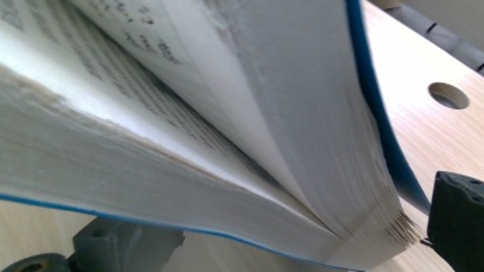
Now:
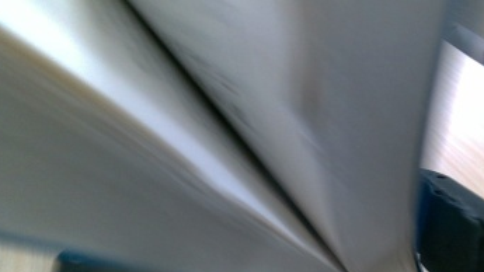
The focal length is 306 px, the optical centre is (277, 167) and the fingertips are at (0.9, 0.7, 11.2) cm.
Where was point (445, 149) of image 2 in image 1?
[390, 116]
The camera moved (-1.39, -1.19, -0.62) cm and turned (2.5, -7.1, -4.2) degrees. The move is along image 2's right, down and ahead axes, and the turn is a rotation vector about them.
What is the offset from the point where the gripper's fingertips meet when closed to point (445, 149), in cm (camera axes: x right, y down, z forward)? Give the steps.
Match in image 1: (390, 116)
Lens distortion: small
Corrected for the turn = (390, 116) rotated by (-2.5, 7.1, 4.2) degrees = (438, 137)
Parallax in y = 137 − 149 = -12 px
Pixels from centre = 137 − 167 = -30 px
Depth = (focal length × move down − pixels from centre × move ahead) / parallax = (306 × (-1.19) − (-30) × (-0.62)) / (-12) = (-364.14 − 18.6) / (-12) = -382.74 / (-12) = 31.9 cm
Right of the camera ≈ 17.7 cm
Down from the camera ≈ -2.0 cm
From the fingertips = (right, down, depth) − fingertips = (17.7, -2.0, 31.9) − (0.9, 0.7, 11.2) = (16.8, -2.7, 20.7) cm
Between the fingers? no
